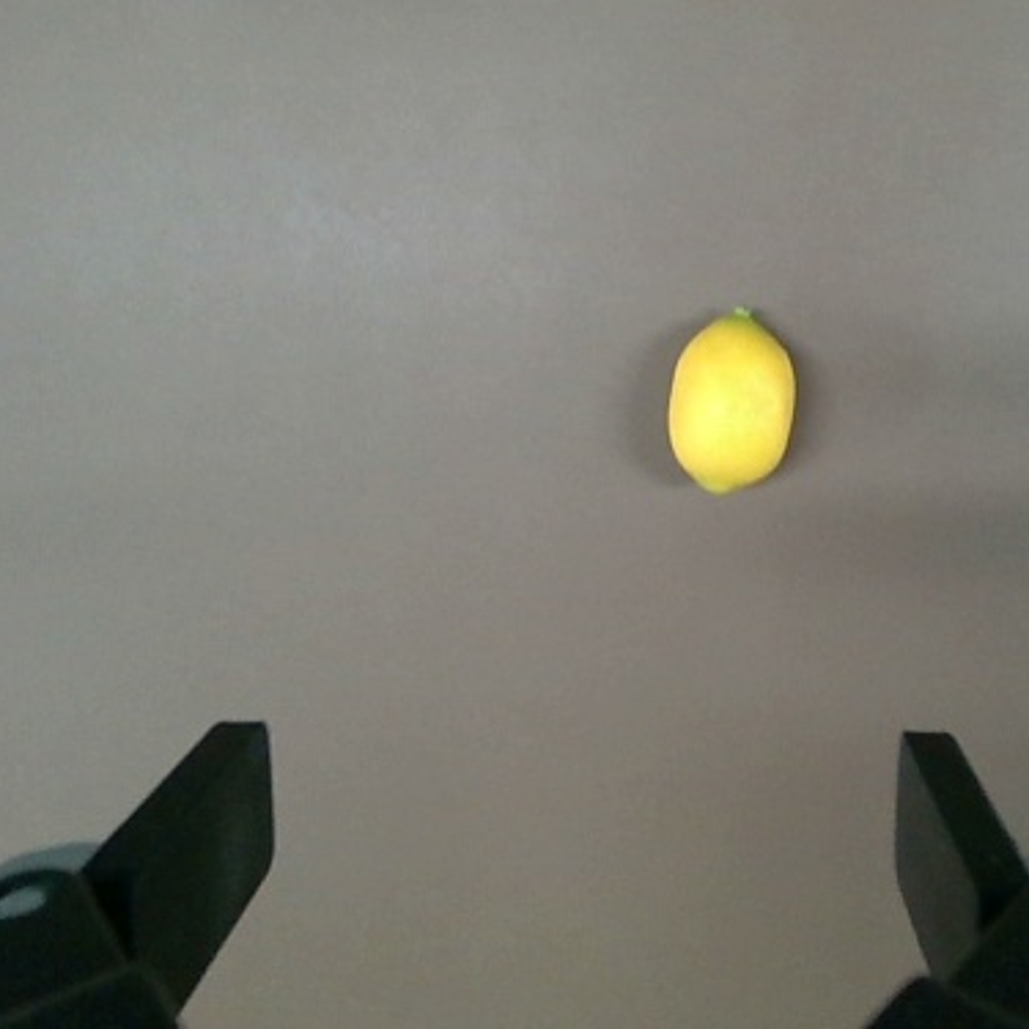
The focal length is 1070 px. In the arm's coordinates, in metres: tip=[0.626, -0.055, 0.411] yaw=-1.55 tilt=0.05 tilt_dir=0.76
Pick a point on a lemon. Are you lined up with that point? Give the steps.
Lemon: pixel (734, 407)
Where the gripper would land: (663, 459)
Error right in the picture ≈ 0.036 m
Error up in the picture ≈ 0.032 m
Picture right, in the arm's axes = (cos(yaw), sin(yaw)) = (cos(-1.55), sin(-1.55)) = (0.021, -1.000)
Picture up, in the arm's axes = (-sin(yaw), cos(yaw)) = (1.000, 0.021)
Move = error right · picture right + error up · picture up = 0.036 · (0.021, -1.000) + 0.032 · (1.000, 0.021) = (0.033, -0.035) m
Target = tip + move = (0.626, -0.055) + (0.033, -0.035) = (0.659, -0.090) m
Length of the move = √(0.033² + (-0.035)²) = 0.048 m
Lined up (within 0.02 m)? 0.048 ≥ 0.02, so no
